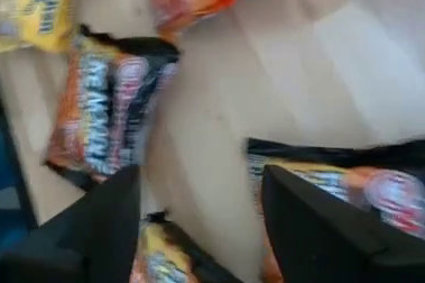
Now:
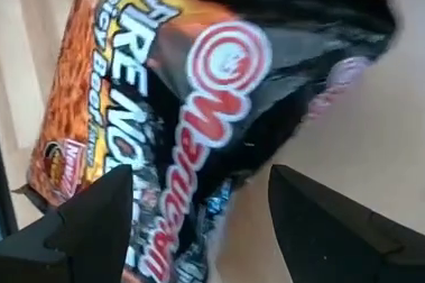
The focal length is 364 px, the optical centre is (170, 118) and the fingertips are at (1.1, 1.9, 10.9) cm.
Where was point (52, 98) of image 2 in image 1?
[59, 105]
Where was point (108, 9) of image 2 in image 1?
[87, 60]
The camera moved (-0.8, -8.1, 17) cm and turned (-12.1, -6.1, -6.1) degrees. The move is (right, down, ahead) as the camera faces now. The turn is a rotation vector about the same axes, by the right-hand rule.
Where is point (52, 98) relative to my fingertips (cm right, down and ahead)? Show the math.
Match in image 1: (59, 105)
Lens distortion: small
Without the rotation = (59, 105) rotated by (12.1, 6.1, 6.1) degrees = (103, 18)
Parallax in y = 18 - 98 = -80 px
Pixels from centre = 18 - 118 = -100 px
Depth = (focal length * move down - pixels from centre * move ahead) / parallax = (364 * (-8.1) - (-100) * 17) / (-80) = (-2948.4 - (-1700)) / (-80) = -1248.4 / (-80) = 15.6 cm
Right of the camera = (x - centre x) * depth / focal length = (52 - 170) * 15.6 / 364 = -5.1 cm
Down from the camera = (y - centre y) * depth / focal length = (98 - 118) * 15.6 / 364 = -0.9 cm
From the fingertips = (right, down, depth) - fingertips = (-5.1, -0.9, 15.6) - (1.1, 1.9, 10.9) = (-6.2, -2.8, 4.7) cm
Between the fingers? no
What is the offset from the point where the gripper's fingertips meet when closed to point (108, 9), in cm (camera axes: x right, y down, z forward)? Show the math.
Match in image 1: (87, 60)
Lens distortion: small
Without the rotation = (87, 60) rotated by (12.1, 6.1, 6.1) degrees = (134, -28)
Parallax in y = -28 - 9 = -37 px
Pixels from centre = -28 - 118 = -146 px
Depth = (focal length * move down - pixels from centre * move ahead) / parallax = (364 * (-8.1) - (-146) * 17) / (-37) = (-2948.4 - (-2482)) / (-37) = -466.4 / (-37) = 12.6 cm
Right of the camera = (x - centre x) * depth / focal length = (108 - 170) * 12.6 / 364 = -2.1 cm
Down from the camera = (y - centre y) * depth / focal length = (9 - 118) * 12.6 / 364 = -3.8 cm
From the fingertips = (right, down, depth) - fingertips = (-2.1, -3.8, 12.6) - (1.1, 1.9, 10.9) = (-3.2, -5.7, 1.7) cm
Between the fingers? no
